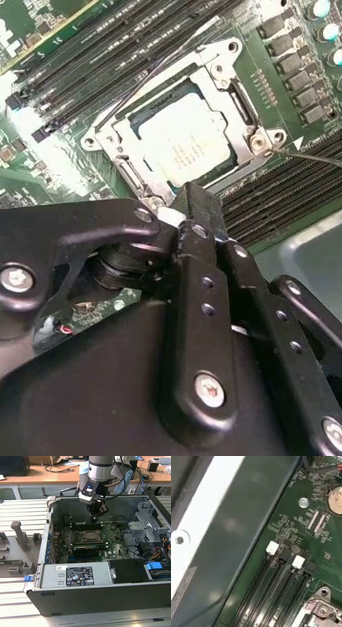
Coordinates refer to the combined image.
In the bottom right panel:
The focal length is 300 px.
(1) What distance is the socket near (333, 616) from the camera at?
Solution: 217 mm.
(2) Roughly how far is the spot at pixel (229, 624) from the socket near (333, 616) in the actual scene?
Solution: 81 mm.
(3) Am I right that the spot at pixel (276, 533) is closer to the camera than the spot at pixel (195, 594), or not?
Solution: No.
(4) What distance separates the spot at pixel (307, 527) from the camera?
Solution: 224 mm.
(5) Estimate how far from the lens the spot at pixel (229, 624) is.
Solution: 232 mm.
